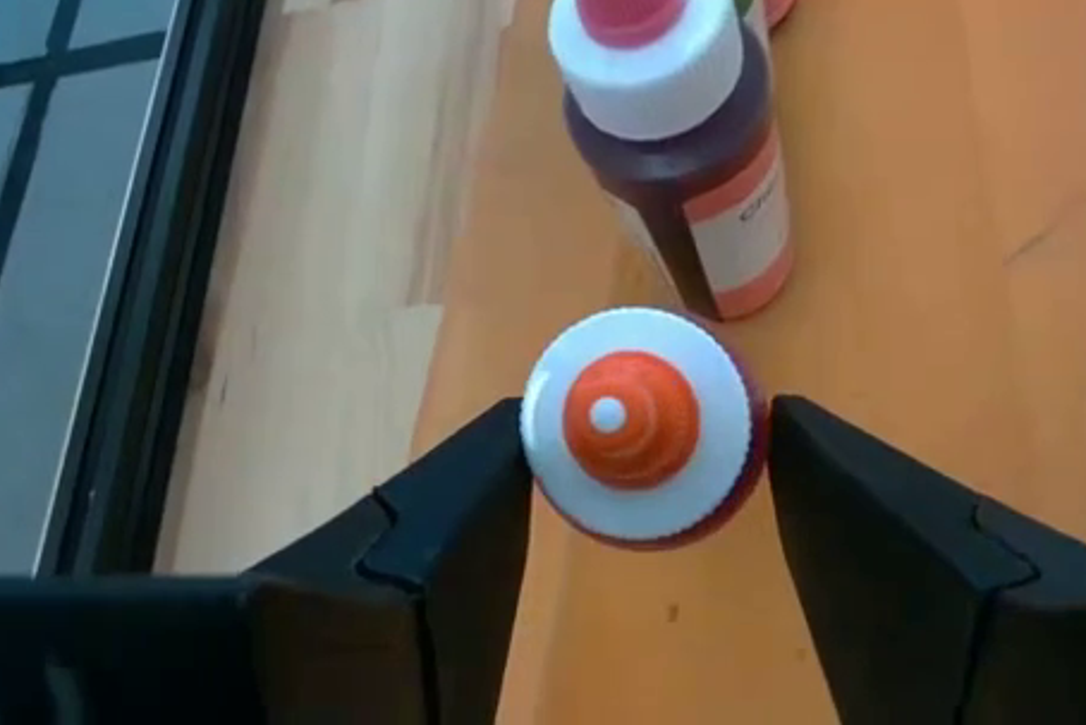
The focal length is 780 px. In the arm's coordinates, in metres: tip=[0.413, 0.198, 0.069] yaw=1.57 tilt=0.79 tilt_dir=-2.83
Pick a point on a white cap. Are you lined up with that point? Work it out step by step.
White cap: at (560, 460)
Where the gripper would land, going straight down: (658, 437)
Offset right in the image ≈ -0.008 m
Offset up in the image ≈ -0.006 m
Image right, in the arm's axes = (cos(yaw), sin(yaw)) = (cos(1.57), sin(1.57)) = (0.001, 1.000)
Image up, in the arm's axes = (-sin(yaw), cos(yaw)) = (-1.000, 0.001)
Move = offset right × image right + offset up × image up = -0.008 × (0.001, 1.000) + (-0.006) × (-1.000, 0.001) = (0.006, -0.008) m
Goal = tip + move = (0.413, 0.198) + (0.006, -0.008) = (0.419, 0.190) m
Length of the move = √(0.006² + (-0.008)²) = 0.010 m
Lined up (within 0.02 m)? 0.010 < 0.02, so yes
